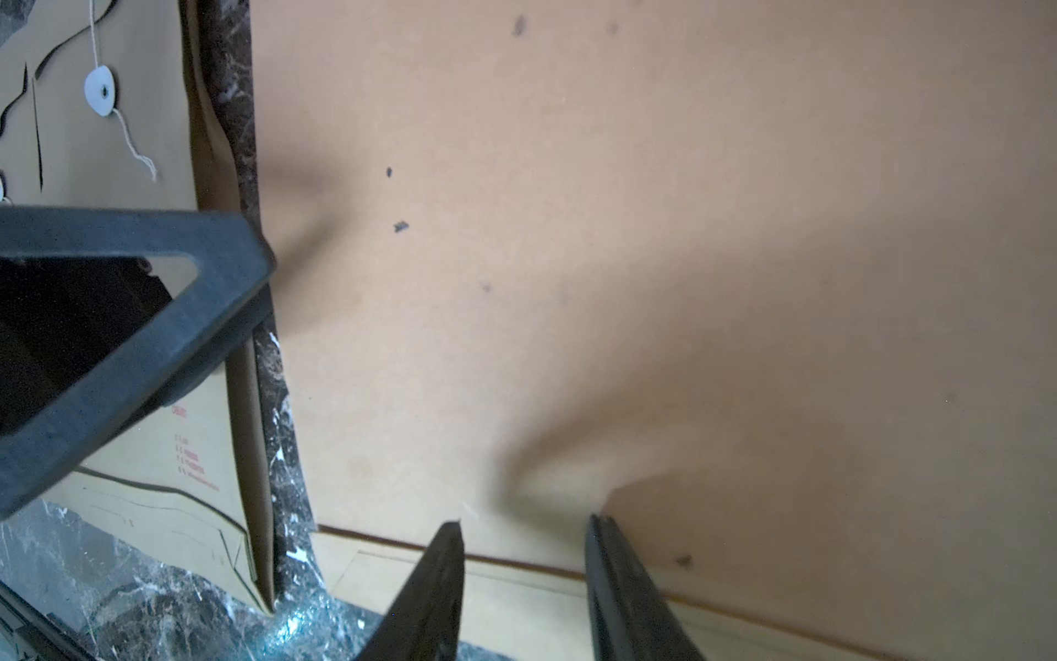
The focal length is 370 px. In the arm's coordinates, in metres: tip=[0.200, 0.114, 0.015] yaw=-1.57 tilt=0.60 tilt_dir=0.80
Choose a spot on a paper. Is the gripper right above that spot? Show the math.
Paper: at (628, 257)
Going straight down, the gripper lands at: (538, 527)
Offset right in the picture ~ 0.022 m
Offset up in the picture ~ 0.066 m
Picture right, in the arm's axes = (cos(yaw), sin(yaw)) = (cos(-1.57), sin(-1.57)) = (0.001, -1.000)
Picture up, in the arm's axes = (-sin(yaw), cos(yaw)) = (1.000, 0.001)
Move = offset right * picture right + offset up * picture up = 0.022 * (0.001, -1.000) + 0.066 * (1.000, 0.001) = (0.066, -0.022) m
Target = tip + move = (0.200, 0.114) + (0.066, -0.022) = (0.266, 0.092) m
Length of the move = sqrt(0.066**2 + (-0.022)**2) = 0.070 m
Lined up (within 0.02 m)? 0.070 >= 0.02, so no
